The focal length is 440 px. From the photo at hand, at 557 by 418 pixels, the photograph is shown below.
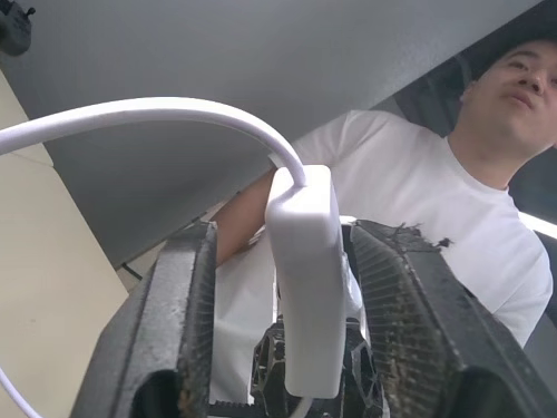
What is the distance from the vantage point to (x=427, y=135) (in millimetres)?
797

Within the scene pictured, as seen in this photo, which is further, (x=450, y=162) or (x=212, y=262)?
(x=450, y=162)

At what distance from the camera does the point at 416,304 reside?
0.228 feet

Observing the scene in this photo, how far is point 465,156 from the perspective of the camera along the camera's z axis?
780 millimetres

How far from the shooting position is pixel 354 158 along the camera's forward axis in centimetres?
78.6

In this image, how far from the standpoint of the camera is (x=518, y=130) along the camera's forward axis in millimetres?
728

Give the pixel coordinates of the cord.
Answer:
[106, 122]

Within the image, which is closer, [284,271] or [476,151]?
[284,271]

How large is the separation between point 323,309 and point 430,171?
2.348 ft

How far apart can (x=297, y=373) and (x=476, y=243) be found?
691 millimetres

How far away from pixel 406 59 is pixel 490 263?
20.74 inches

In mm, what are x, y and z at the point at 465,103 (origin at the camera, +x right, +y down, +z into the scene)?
(331, -189, 795)

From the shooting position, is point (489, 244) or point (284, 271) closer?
point (284, 271)

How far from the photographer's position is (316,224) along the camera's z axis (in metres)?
0.091

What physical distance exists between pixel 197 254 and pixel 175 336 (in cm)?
1.8

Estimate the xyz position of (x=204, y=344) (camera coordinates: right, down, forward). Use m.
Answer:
(-0.012, 0.022, 0.070)

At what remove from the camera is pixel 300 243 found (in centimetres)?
9.3

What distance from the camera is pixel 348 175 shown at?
77.6 cm
